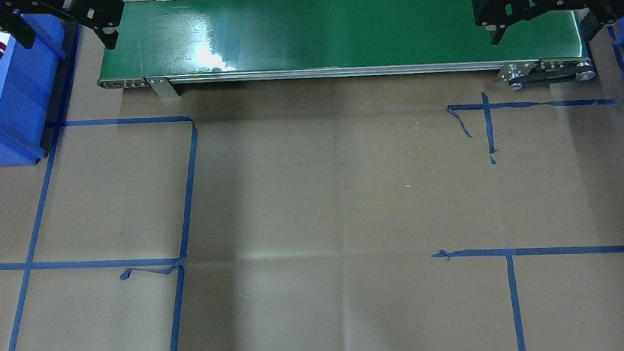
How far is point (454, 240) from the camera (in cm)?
78.8
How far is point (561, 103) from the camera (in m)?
0.868
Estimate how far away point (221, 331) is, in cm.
75.1
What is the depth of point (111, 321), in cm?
76.7
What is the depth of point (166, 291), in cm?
78.0
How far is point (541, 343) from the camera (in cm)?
72.2
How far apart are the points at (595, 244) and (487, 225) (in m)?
0.156
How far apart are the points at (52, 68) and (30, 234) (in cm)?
28.6
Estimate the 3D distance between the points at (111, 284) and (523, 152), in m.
0.668
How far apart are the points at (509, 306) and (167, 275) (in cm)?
50.3
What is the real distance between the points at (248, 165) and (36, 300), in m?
0.371
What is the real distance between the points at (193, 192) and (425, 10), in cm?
48.4
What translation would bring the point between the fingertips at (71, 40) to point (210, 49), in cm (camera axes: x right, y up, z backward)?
8.4, 3.1, -29.9
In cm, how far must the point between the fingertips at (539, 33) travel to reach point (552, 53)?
32.5
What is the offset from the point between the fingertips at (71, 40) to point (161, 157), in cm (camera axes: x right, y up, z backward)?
0.2, -14.8, -30.3
